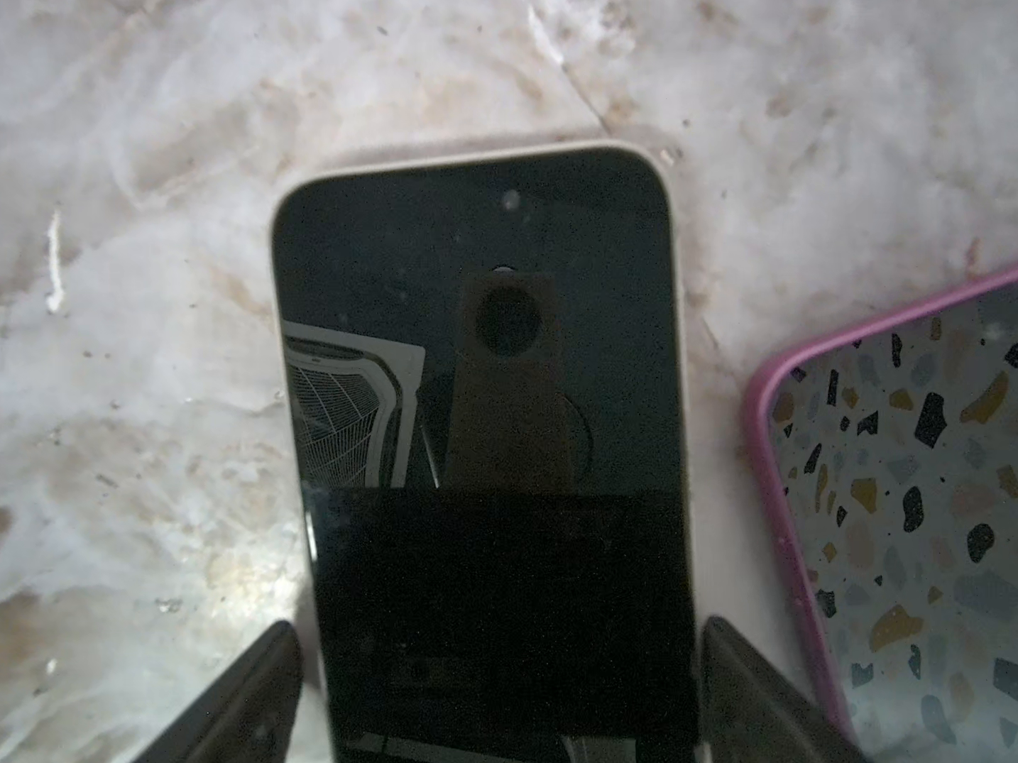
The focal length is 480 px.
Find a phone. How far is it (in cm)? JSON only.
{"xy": [478, 280], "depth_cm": 8.7}
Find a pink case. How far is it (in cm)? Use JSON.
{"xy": [781, 363], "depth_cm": 8.4}
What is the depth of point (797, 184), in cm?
9.1
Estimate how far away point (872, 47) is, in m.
0.089
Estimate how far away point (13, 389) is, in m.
0.094
